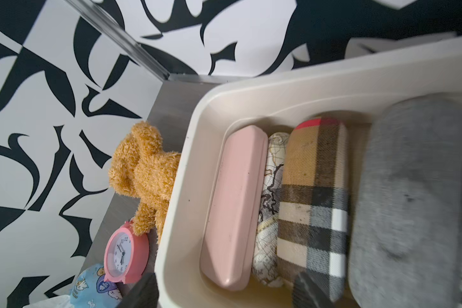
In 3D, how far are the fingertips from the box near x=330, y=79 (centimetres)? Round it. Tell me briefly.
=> Something like 17 cm.
